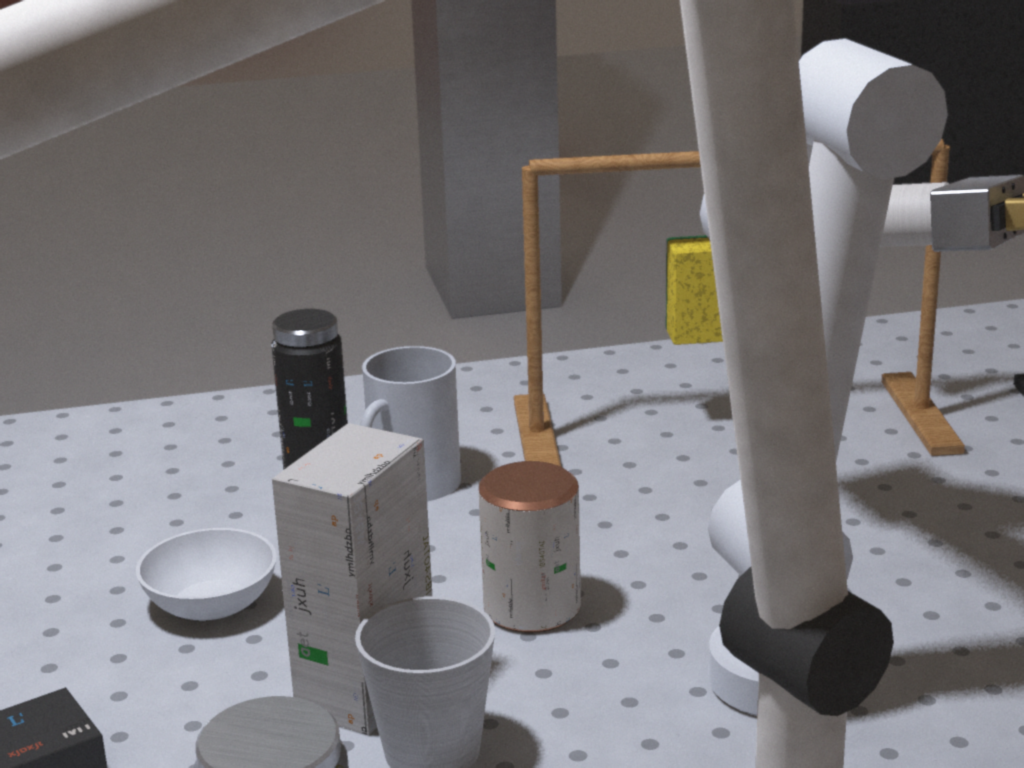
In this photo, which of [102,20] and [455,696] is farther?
[455,696]

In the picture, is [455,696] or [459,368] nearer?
[455,696]

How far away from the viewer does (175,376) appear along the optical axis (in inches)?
134.54

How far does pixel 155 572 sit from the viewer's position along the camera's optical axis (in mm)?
1321

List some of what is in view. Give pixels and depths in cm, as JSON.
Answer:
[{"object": "mug", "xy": [417, 407], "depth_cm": 142.2}, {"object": "jar", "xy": [308, 380], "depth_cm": 144.1}]

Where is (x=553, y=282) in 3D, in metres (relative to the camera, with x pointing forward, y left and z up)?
(3.665, -0.089, 0.219)

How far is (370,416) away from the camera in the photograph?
1.41 meters

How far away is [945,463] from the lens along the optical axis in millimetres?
1495

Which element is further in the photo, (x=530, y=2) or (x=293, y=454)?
(x=530, y=2)

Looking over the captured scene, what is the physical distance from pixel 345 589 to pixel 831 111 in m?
0.43

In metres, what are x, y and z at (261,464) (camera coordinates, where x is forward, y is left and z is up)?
(1.533, 0.226, -0.073)

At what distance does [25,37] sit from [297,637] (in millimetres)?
604

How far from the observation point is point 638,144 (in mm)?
4806

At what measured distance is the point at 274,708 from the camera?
987 mm

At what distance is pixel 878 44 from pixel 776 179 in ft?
11.59

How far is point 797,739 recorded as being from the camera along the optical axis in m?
0.96

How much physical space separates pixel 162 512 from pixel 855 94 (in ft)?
2.41

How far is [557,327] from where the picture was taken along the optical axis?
359.2 centimetres
